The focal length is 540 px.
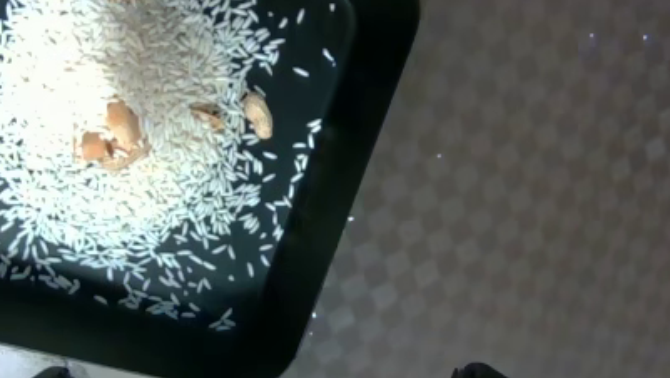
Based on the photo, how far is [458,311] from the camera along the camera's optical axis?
298 mm

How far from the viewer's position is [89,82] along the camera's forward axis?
0.213m

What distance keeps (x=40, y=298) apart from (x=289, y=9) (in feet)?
0.547

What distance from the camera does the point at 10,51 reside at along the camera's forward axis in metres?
0.202

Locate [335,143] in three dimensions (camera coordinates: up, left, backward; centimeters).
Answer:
(2.1, 0.1, -25.1)

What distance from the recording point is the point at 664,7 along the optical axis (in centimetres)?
31.2

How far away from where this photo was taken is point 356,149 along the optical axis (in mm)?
239

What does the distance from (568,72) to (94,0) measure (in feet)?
0.766

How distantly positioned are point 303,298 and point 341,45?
115 mm

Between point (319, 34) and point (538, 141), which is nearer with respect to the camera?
point (319, 34)

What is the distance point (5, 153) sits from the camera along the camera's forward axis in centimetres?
20.7

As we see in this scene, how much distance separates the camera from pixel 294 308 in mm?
240

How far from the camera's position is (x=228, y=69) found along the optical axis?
234mm

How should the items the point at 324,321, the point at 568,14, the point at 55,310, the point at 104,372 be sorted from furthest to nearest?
the point at 568,14 → the point at 324,321 → the point at 104,372 → the point at 55,310

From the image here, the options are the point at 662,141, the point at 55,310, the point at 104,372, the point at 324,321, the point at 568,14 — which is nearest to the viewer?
the point at 55,310

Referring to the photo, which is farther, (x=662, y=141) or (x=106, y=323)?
(x=662, y=141)

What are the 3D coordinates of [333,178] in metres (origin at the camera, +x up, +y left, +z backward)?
(0.005, 0.002, -0.247)

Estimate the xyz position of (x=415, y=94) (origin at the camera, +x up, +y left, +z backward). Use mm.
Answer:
(45, -37, -268)

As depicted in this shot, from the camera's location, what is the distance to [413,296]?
28.7 cm

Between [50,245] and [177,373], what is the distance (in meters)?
0.078

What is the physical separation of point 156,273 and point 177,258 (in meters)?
0.012

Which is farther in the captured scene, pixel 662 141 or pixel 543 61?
pixel 662 141

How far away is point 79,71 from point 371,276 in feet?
0.546
